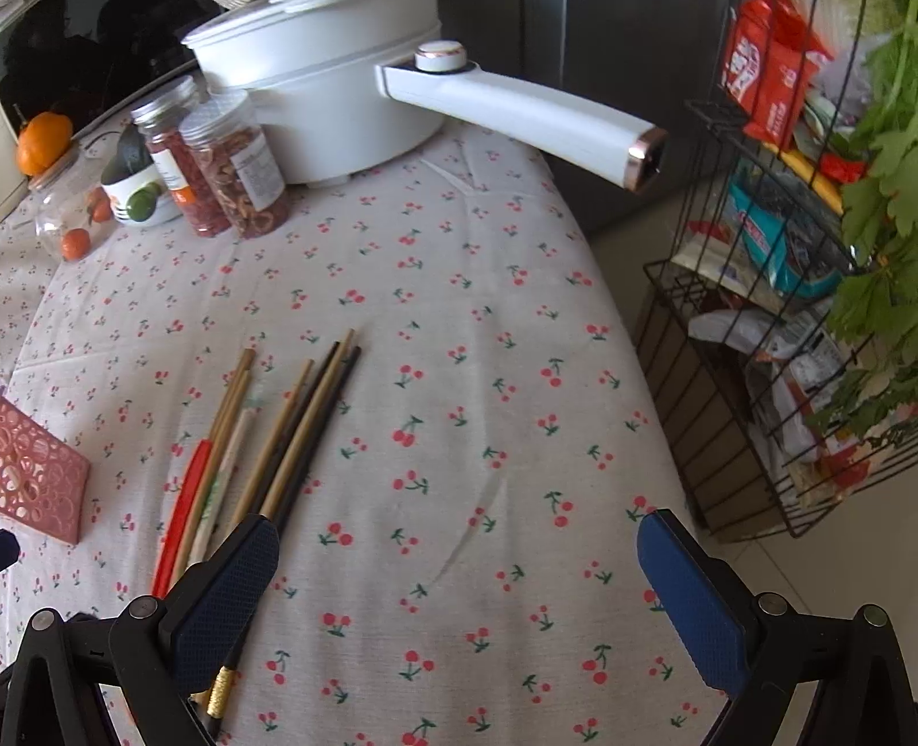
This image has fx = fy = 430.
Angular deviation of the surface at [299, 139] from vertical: 5 deg
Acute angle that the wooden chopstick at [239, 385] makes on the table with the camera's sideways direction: 81 deg
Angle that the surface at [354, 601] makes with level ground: 0 deg
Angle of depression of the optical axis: 58 deg
